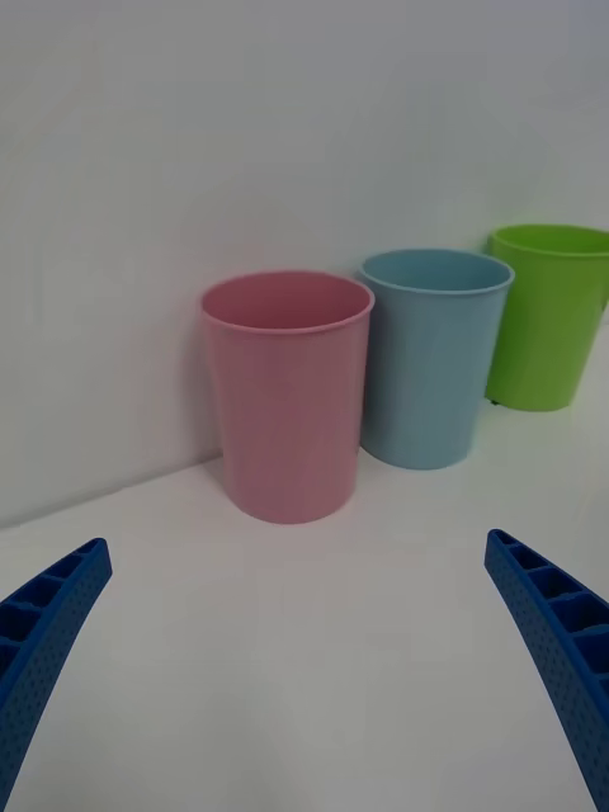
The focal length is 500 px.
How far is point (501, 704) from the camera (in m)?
0.362
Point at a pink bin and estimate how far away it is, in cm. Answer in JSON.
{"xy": [288, 401], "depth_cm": 44.6}
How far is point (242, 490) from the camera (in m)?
0.524
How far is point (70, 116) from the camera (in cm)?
40.6
